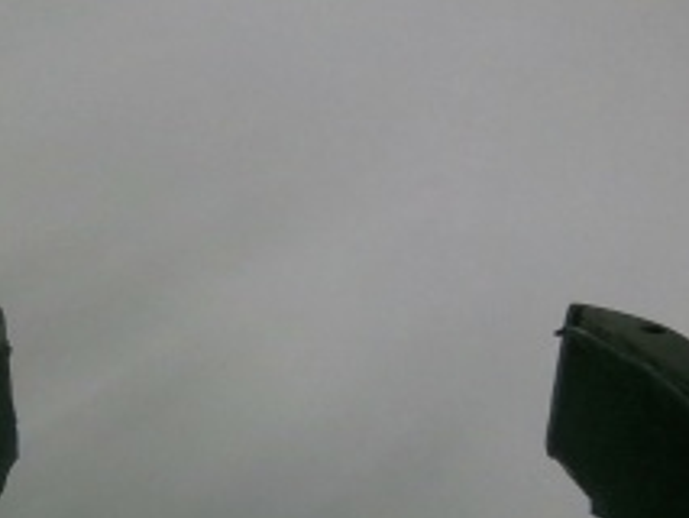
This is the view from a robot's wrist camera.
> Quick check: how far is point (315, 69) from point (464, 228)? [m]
My estimate is 0.061 meters.
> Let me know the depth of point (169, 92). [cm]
It's 18.1 centimeters away.
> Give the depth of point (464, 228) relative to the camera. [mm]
209 millimeters from the camera.
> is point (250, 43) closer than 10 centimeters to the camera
Nope
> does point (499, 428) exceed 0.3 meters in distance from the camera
Nope
